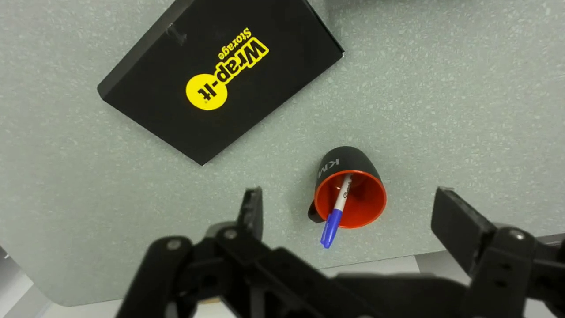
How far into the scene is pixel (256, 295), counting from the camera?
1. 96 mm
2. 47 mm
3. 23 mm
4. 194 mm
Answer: 1
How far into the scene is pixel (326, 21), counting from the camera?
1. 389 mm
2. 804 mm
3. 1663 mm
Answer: 1
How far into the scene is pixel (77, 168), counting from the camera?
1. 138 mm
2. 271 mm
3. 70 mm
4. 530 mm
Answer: 4
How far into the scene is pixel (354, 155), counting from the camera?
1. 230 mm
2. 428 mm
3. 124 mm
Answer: 2
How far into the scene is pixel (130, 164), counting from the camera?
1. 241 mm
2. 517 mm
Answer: 2
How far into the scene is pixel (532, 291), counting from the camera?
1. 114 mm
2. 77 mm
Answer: 1
